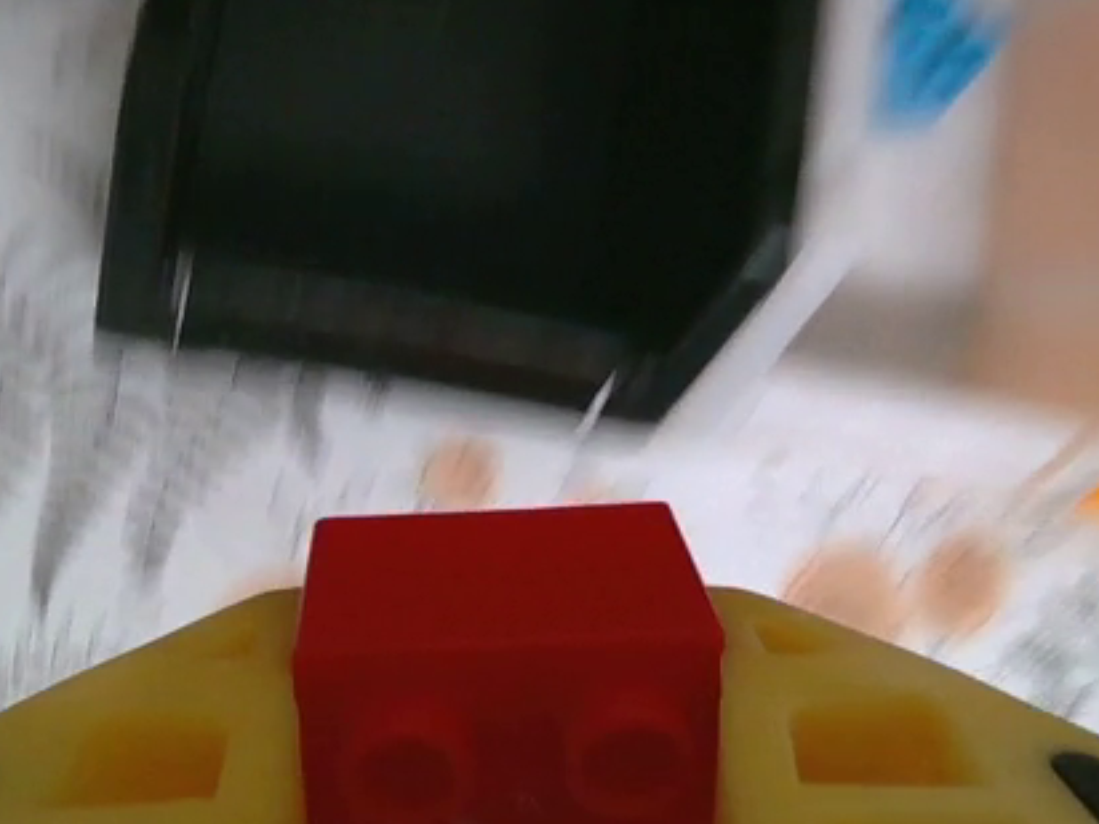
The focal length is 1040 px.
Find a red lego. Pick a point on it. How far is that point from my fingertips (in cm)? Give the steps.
Where the fingertips would meet: pixel (506, 645), depth ≈ 9.4 cm
Red lego: pixel (510, 670), depth ≈ 7.1 cm
Ahead = object depth − fingertip depth = 7.1 − 9.4 = -2.3 cm
Right of the fingertips ≈ 0.0 cm
Down from the fingertips ≈ -0.7 cm
Distance = √(ahead² + right² + down²) = √((-2.3)² + 0.0² + (-0.7)²) = 2.4 cm
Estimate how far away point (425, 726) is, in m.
0.070
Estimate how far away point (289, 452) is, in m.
0.240
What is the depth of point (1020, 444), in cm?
25.0
